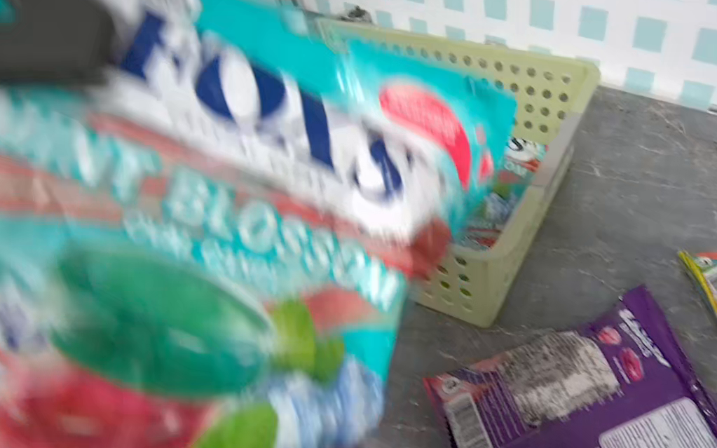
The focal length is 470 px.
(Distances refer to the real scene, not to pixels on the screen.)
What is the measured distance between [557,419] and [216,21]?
0.233 metres

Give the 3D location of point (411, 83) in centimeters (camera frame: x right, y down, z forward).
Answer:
(1.7, -3.7, 13.9)

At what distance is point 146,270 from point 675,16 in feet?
1.704

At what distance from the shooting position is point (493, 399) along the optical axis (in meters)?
0.256

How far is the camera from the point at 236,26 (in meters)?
0.132

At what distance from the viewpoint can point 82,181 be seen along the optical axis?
0.382ft

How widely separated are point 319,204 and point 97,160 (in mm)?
47

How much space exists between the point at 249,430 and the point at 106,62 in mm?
84

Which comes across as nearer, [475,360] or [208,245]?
[208,245]

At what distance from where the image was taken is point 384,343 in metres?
0.129

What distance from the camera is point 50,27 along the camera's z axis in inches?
4.49

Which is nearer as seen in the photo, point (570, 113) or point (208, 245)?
point (208, 245)

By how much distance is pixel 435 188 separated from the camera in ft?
0.432

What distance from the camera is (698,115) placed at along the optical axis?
1.361 ft

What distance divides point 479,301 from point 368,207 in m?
0.193

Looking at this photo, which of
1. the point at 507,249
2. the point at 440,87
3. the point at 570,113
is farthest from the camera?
the point at 570,113

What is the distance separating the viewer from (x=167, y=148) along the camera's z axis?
120mm

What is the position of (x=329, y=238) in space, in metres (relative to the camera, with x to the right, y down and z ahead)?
(-0.006, 0.004, 0.126)

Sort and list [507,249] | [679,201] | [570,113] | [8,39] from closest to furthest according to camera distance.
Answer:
[8,39], [507,249], [570,113], [679,201]

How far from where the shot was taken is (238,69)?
126 mm

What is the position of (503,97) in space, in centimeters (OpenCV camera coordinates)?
(4.7, -3.7, 14.8)

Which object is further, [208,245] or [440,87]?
[440,87]

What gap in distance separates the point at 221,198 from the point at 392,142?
45 millimetres
